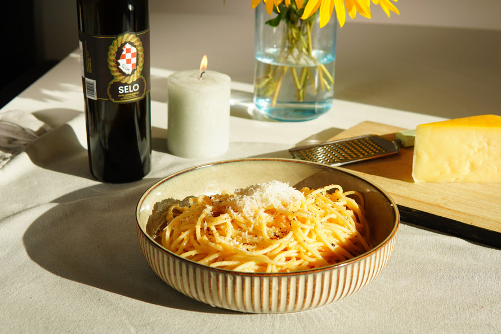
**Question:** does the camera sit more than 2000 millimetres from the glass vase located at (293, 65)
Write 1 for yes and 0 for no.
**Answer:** 0

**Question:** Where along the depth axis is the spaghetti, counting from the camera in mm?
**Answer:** 719 millimetres

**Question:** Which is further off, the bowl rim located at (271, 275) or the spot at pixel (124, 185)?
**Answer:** the spot at pixel (124, 185)

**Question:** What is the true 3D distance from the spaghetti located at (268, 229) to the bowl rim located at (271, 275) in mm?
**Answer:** 74 millimetres

